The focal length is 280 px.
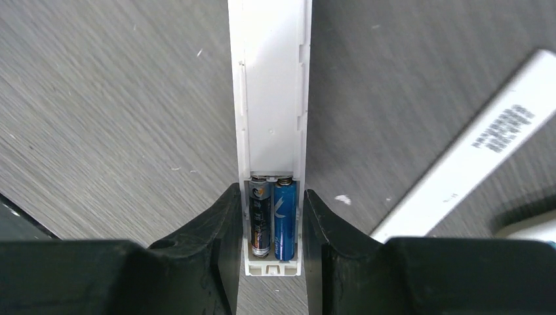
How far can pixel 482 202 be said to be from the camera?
172 millimetres

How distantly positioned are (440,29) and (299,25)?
76 mm

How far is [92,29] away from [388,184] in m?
0.179

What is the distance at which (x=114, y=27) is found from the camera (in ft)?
0.453

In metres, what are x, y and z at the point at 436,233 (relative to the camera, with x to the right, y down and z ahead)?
(0.103, 0.050, 0.185)

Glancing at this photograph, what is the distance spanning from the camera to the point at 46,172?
0.180 metres

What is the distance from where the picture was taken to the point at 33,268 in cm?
3.2

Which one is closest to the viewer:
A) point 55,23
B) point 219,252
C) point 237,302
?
point 219,252

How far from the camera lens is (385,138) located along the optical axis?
156mm

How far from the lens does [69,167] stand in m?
0.177

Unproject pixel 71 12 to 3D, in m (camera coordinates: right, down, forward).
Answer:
(-0.101, -0.071, 0.136)

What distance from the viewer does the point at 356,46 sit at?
136 mm

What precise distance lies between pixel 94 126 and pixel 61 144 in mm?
27

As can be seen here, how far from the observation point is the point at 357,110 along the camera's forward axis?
0.493 ft

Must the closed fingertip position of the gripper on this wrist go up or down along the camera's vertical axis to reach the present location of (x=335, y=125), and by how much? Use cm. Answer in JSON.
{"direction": "up", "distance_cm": 3.5}

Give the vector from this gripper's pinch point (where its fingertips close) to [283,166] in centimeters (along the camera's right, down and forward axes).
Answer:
(0.5, -1.3, -2.6)

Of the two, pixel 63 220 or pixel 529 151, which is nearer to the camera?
pixel 529 151

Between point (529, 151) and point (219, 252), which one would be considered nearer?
point (219, 252)

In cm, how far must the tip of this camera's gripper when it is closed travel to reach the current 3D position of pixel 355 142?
5.3

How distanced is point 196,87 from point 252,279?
0.480 ft

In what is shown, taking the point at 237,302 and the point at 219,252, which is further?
the point at 237,302

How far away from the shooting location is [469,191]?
165 mm

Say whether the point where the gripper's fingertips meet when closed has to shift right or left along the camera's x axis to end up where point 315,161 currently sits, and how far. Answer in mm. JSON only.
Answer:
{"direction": "right", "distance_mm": 24}

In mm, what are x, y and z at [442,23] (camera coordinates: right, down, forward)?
(75, -62, 129)

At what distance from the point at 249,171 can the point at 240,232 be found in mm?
35

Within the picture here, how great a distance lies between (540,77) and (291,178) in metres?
0.130

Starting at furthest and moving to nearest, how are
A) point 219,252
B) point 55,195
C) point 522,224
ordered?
point 55,195, point 522,224, point 219,252
